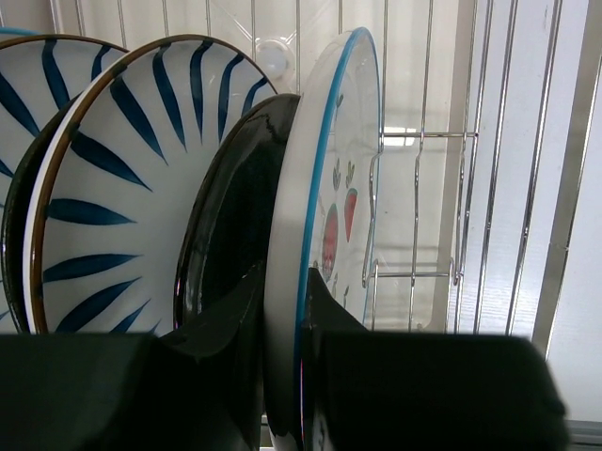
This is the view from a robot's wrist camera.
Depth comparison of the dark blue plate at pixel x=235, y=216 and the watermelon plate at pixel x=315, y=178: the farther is the dark blue plate.
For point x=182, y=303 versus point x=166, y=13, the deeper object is point x=166, y=13.
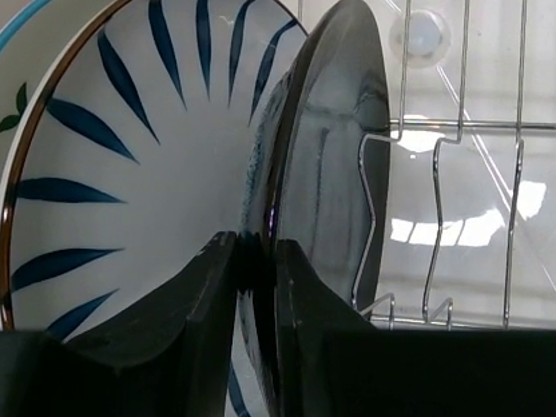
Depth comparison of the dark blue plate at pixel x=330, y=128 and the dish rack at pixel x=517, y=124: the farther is the dish rack.
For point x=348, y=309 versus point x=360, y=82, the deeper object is point x=360, y=82.
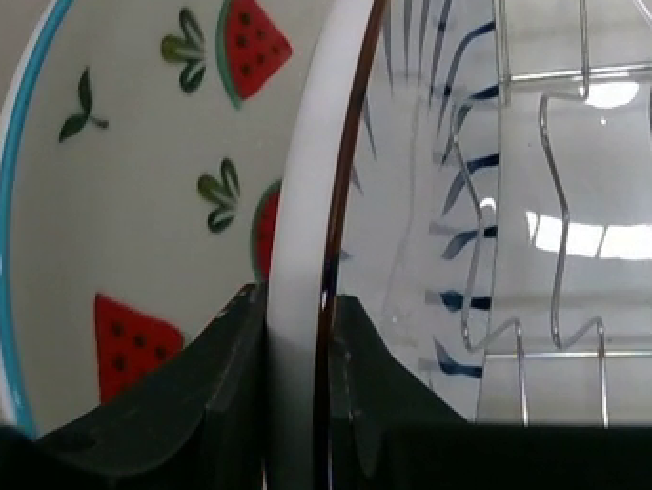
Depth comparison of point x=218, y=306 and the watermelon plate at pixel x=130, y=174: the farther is point x=218, y=306.
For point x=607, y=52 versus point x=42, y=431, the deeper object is point x=607, y=52.
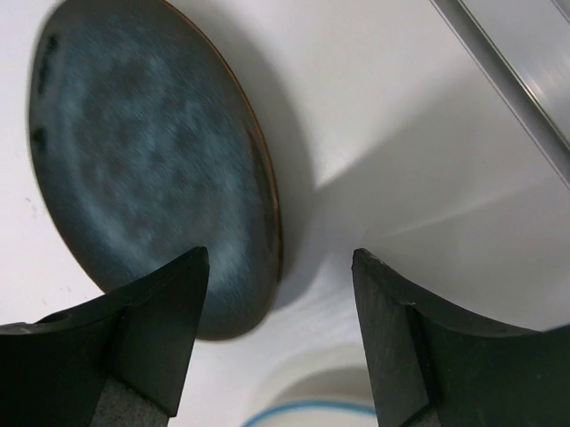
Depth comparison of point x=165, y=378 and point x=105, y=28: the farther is point x=105, y=28.
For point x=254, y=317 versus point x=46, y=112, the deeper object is point x=46, y=112.
